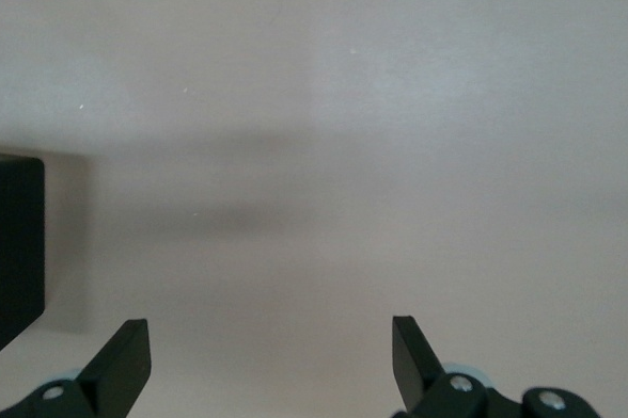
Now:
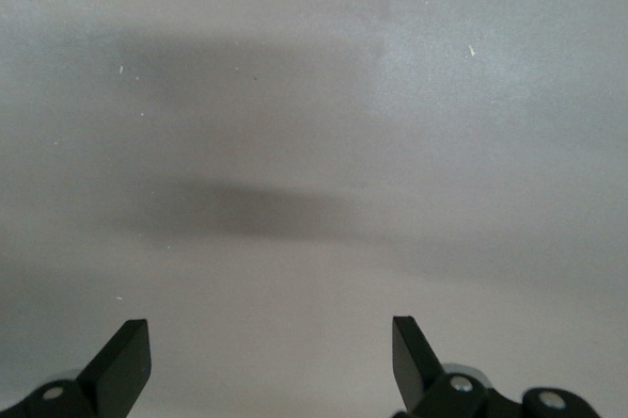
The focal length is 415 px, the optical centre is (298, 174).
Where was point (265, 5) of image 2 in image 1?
[252, 44]
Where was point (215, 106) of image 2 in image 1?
[235, 97]
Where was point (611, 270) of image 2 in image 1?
[460, 150]
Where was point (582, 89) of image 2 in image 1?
[415, 56]
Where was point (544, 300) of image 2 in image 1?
[429, 174]
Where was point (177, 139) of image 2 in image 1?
[219, 117]
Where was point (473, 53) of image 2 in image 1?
[356, 49]
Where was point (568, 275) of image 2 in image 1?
[438, 157]
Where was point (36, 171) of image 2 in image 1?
[150, 147]
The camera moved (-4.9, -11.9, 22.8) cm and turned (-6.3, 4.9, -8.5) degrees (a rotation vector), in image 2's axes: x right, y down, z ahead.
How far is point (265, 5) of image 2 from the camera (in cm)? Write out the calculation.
Same point in image 1: (252, 44)
Lens distortion: small
Corrected for the turn = (252, 44) rotated by (6.3, -4.9, 8.5) degrees = (237, -18)
Parallax in x = 237 - 265 = -28 px
Pixels from centre = 237 - 298 = -61 px
Depth = (focal length * move right - pixels from centre * move ahead) / parallax = (415 * (-4.9) - (-61) * 22.8) / (-28) = (-2033.5 - (-1390.8)) / (-28) = -642.7 / (-28) = 23.0 cm
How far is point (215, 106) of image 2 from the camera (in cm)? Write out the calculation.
Same point in image 1: (235, 97)
Lens distortion: small
Corrected for the turn = (235, 97) rotated by (6.3, -4.9, 8.5) degrees = (212, 35)
Parallax in y = 35 - 106 = -71 px
Pixels from centre = 35 - 174 = -139 px
Depth = (focal length * move down - pixels from centre * move ahead) / parallax = (415 * (-11.9) - (-139) * 22.8) / (-71) = (-4938.5 - (-3169.2)) / (-71) = -1769.3 / (-71) = 24.9 cm
